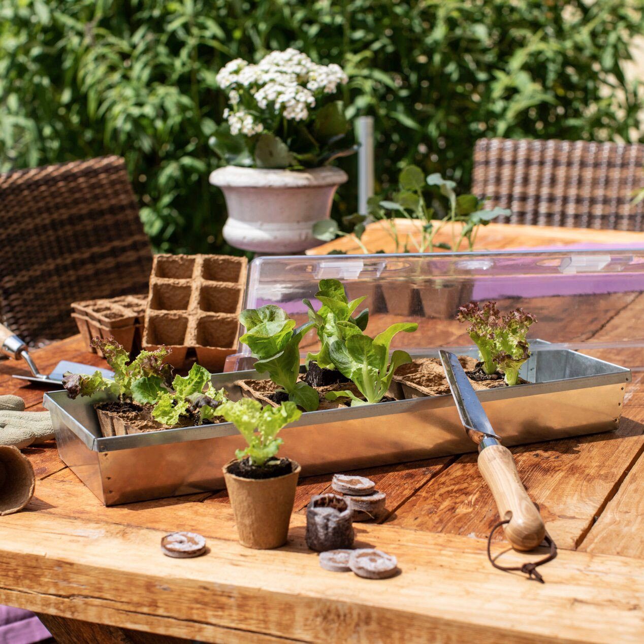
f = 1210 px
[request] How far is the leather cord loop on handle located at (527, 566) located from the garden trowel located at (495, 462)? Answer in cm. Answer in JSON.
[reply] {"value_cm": 12.9}
